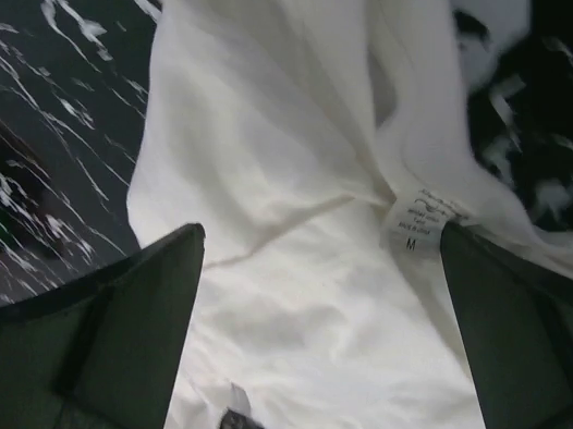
(1) Estimate how far the neck label at column 423, row 222 sits to the left or right of the gripper tips.
Solution: 34 mm right
(2) How far do the fingertips need to slide left or right to match up with the cloth at column 279, row 108?
Solution: 14 mm left
